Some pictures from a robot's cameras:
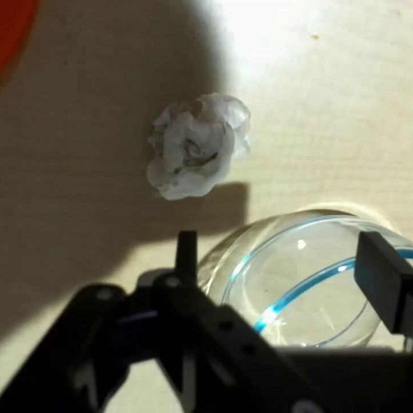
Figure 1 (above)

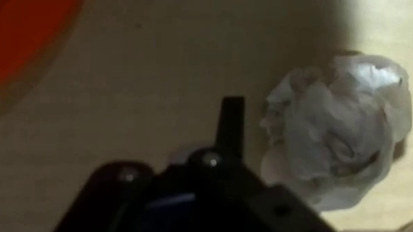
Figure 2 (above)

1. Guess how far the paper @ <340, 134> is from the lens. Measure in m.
Approximately 0.166 m.
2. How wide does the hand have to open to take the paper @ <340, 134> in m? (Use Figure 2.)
Approximately 0.054 m.
